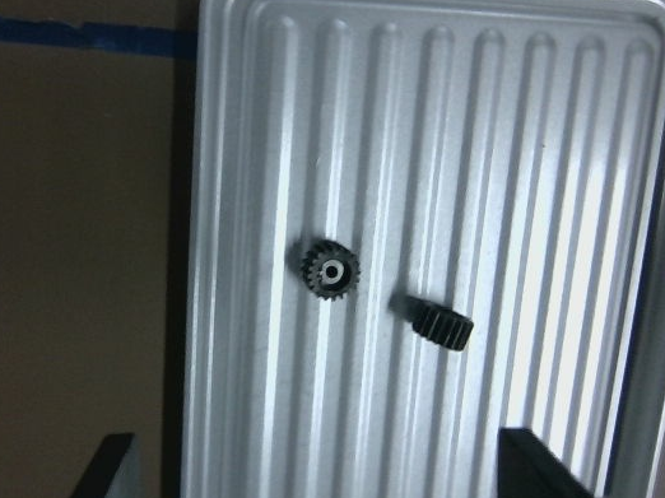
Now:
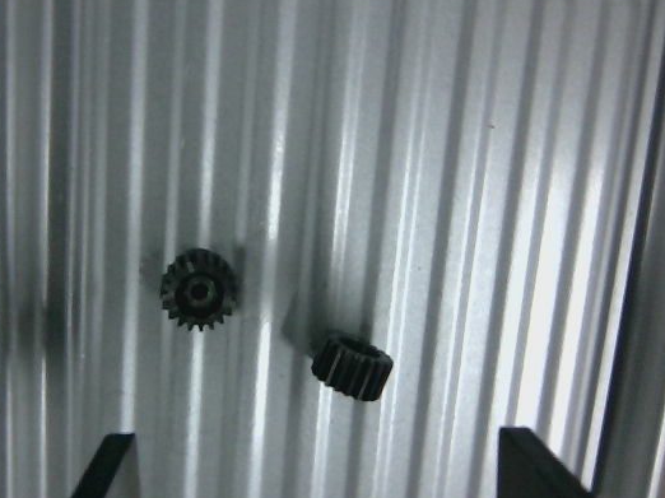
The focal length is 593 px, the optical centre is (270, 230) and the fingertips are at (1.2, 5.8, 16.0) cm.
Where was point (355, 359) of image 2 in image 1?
[450, 318]
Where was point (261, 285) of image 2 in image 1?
[373, 267]
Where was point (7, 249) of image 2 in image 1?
[196, 241]
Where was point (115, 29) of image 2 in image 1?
[272, 81]
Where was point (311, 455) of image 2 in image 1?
[406, 395]
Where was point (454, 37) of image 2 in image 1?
[516, 80]
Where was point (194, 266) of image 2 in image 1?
[328, 253]
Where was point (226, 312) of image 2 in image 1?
[351, 287]
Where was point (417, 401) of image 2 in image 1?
[486, 354]
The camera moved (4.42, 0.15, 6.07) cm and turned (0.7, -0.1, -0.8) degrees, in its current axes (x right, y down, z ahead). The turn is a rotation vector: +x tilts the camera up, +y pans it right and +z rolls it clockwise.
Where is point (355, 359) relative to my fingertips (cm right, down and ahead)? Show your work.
In image 1: (450, 318)
Lens distortion: small
Without the rotation = (450, 318) rotated by (-0.7, 0.1, 0.8) degrees = (450, 328)
Parallax in x = 450 − 355 = 95 px
Pixels from centre = 450 − 270 = 180 px
Depth = (focal length × move right − pixels from centre × move ahead) / parallax = (593 × 4.42 − 180 × 6.07) / 95 = (2621.06 − 1092.6) / 95 = 1528.46 / 95 = 16.1 cm
Right of the camera = (x − centre x) × depth / focal length = (355 − 270) × 16.1 / 593 = 2.3 cm
Down from the camera = (y − centre y) × depth / focal length = (359 − 230) × 16.1 / 593 = 3.5 cm
Offset = (right, down, depth) − fingertips = (2.3, 3.5, 16.1) − (1.2, 5.8, 16.0) = (1.1, -2.3, 0.1) cm
Would the fingertips close on that exact spot? no
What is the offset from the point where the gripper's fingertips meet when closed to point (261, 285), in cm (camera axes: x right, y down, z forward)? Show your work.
In image 1: (373, 267)
Lens distortion: small
Without the rotation = (373, 267) rotated by (-0.7, 0.1, 0.8) degrees = (374, 276)
Parallax in x = 374 − 261 = 113 px
Pixels from centre = 374 − 270 = 104 px
Depth = (focal length × move right − pixels from centre × move ahead) / parallax = (593 × 4.42 − 104 × 6.07) / 113 = (2621.06 − 631.28) / 113 = 1989.78 / 113 = 17.6 cm
Right of the camera = (x − centre x) × depth / focal length = (261 − 270) × 17.6 / 593 = -0.3 cm
Down from the camera = (y − centre y) × depth / focal length = (285 − 230) × 17.6 / 593 = 1.6 cm
Offset = (right, down, depth) − fingertips = (-0.3, 1.6, 17.6) − (1.2, 5.8, 16.0) = (-1.5, -4.2, 1.6) cm
Would the fingertips close on that exact spot? no
